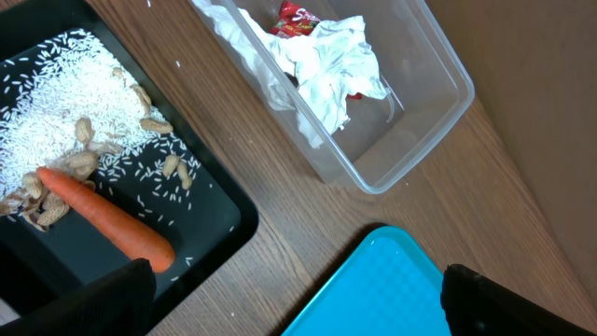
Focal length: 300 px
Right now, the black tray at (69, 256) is 271 millimetres from the gripper tips.
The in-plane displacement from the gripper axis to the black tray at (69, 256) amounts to 205 millimetres to the left and 115 millimetres down.
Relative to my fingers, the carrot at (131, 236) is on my left.
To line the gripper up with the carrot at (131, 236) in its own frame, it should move 146 millimetres to the left and 96 millimetres down.
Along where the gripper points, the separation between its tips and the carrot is 139 millimetres.
